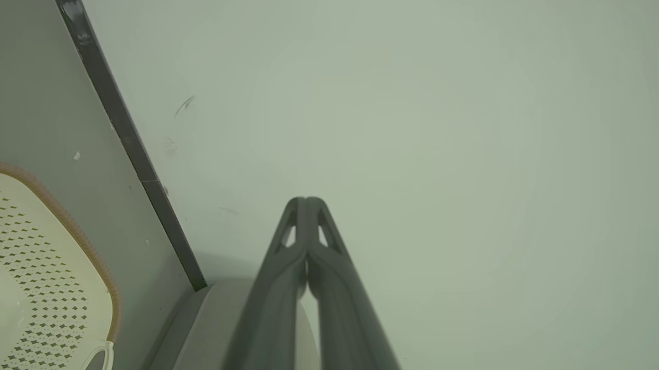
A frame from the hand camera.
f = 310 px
1. Any basket in view? Return a boolean.
true
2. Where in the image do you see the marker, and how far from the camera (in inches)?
no marker in this image
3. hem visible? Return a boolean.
false
